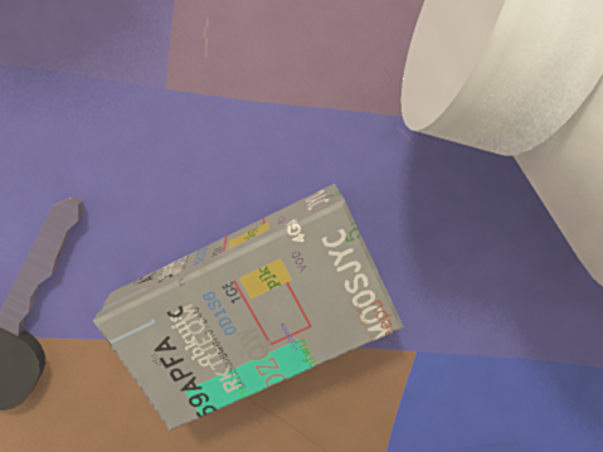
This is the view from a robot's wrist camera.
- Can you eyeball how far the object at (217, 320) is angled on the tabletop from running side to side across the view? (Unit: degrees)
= 26
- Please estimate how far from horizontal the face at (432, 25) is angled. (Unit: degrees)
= 90
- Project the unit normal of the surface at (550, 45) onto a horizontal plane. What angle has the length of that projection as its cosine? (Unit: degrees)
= 81
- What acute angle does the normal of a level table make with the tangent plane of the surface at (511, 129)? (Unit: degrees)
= 40
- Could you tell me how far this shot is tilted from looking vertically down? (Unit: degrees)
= 18
